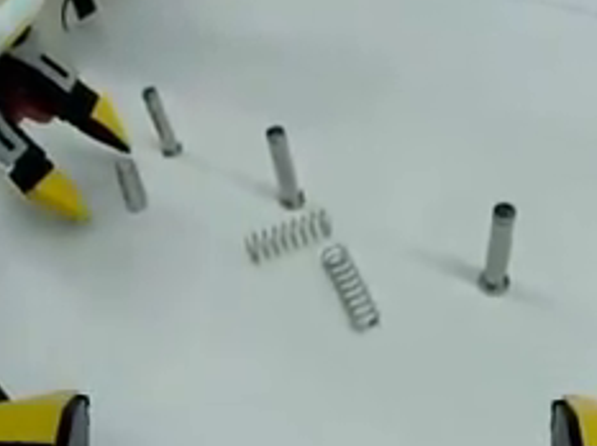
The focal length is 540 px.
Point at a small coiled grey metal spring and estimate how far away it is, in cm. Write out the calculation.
Location: (313, 224)
Edge pixels: (249, 250), (328, 220)
Span in pixels = sqrt((328 - 249)**2 + (250 - 220)**2) = 85 px
Actual span ~ 5.2 cm
Depth = focal length * actual span / span in pixels = 540 * 5.2 / 85 = 33.0 cm
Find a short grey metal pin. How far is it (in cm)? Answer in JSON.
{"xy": [495, 280], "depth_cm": 27.5}
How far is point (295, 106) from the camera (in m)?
0.438
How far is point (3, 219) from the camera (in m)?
0.397
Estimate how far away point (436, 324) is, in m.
0.271
